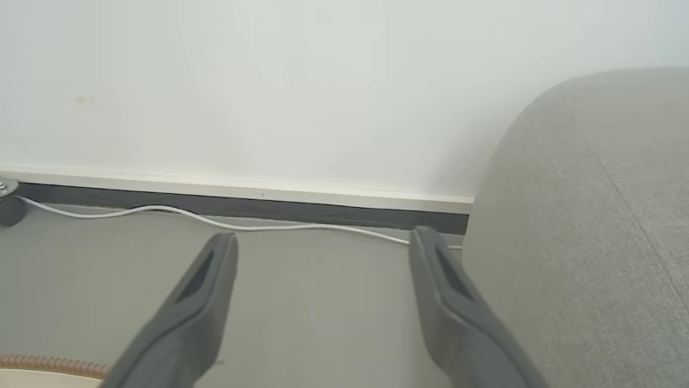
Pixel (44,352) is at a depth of 21.1 in.
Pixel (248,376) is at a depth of 20.5 in.
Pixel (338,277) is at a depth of 25.4 in.
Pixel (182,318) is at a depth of 3.0 in.
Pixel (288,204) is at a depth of 28.5 in.
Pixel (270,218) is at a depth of 29.1 in.
